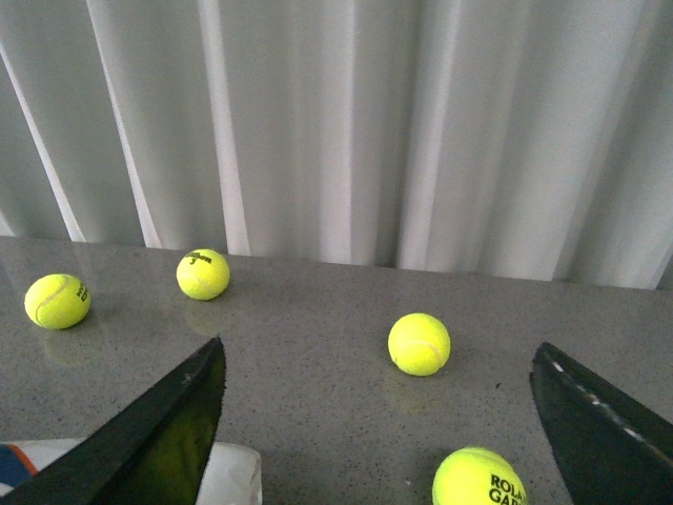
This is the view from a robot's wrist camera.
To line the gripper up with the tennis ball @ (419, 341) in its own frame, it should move 78 mm to the right and 229 mm down.
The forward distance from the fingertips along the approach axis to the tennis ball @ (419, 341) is 264 mm.
